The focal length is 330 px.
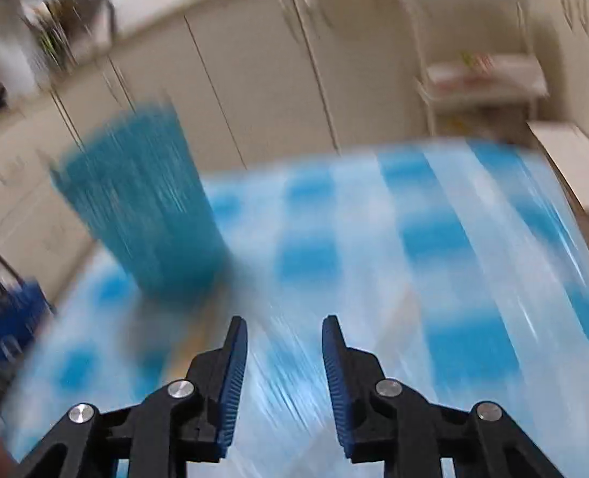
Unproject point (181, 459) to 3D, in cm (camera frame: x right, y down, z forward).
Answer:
(-2.5, 4.9, 5.8)

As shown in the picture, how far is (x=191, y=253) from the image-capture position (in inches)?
11.84

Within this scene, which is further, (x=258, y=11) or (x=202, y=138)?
(x=202, y=138)

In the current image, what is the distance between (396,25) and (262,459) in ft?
3.806

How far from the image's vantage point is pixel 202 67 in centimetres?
110.7

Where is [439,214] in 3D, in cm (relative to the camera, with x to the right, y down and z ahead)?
(14.6, -2.5, 31.0)

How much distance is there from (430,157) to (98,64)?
137.2cm

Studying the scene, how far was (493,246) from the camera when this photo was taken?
256mm

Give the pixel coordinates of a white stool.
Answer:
[580,177]

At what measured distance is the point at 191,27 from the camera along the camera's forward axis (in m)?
0.994

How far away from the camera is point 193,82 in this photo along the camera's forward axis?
1.155 m

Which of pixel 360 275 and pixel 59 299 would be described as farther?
pixel 59 299

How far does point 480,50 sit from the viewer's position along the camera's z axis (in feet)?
2.460

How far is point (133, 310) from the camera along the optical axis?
32.5cm

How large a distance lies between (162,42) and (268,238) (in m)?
1.122

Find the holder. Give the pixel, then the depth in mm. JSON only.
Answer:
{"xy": [146, 215], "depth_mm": 254}

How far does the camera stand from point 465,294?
233 mm

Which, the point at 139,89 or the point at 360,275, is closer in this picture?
the point at 360,275

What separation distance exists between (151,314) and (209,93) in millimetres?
1100
